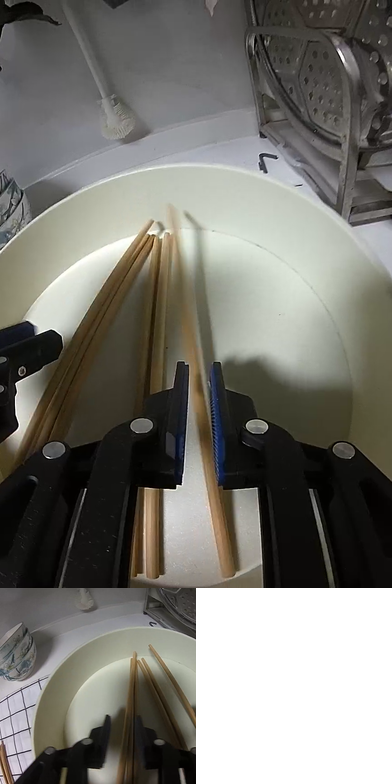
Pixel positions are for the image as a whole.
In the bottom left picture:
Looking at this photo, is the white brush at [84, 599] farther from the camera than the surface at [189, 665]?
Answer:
Yes.
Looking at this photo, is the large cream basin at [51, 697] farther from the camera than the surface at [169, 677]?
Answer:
No.
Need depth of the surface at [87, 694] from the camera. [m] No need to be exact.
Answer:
0.18 m.
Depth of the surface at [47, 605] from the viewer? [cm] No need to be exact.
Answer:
24 cm.
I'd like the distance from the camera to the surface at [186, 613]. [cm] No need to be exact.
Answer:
19 cm.
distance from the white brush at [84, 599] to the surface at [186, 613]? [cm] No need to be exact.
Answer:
25 cm.
